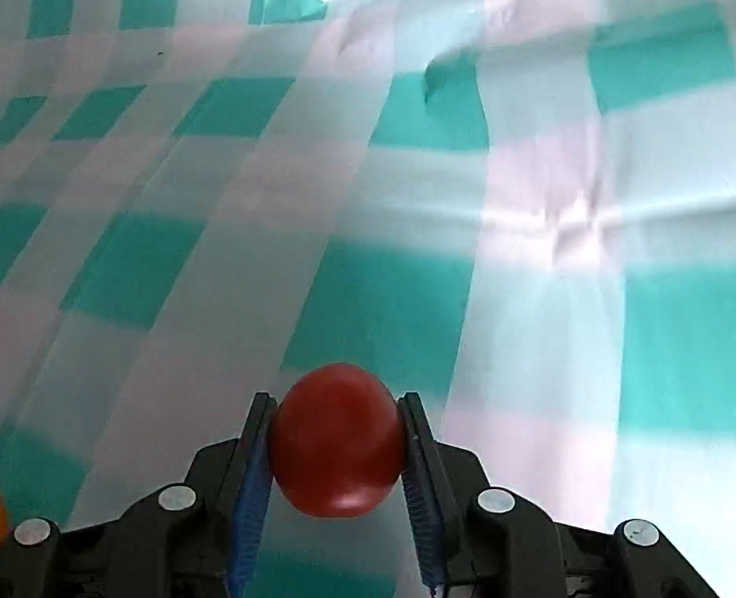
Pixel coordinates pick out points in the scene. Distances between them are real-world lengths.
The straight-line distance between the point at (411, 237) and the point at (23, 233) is 21.1 centimeters.
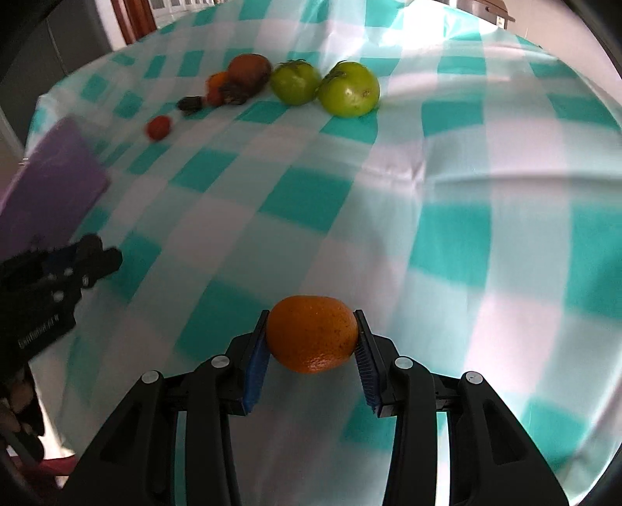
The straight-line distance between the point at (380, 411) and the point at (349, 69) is 27.8 centimeters.
